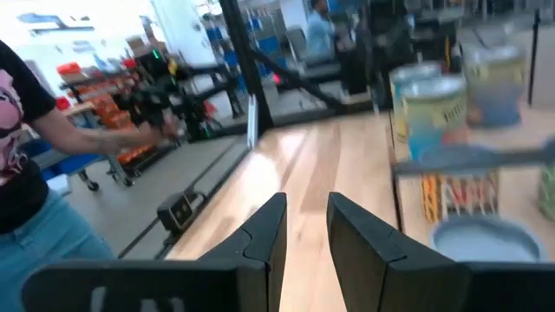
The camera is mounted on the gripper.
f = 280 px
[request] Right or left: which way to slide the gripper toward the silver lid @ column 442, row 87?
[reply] right
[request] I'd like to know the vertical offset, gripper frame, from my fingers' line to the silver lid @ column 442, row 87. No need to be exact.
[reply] up by 19 mm
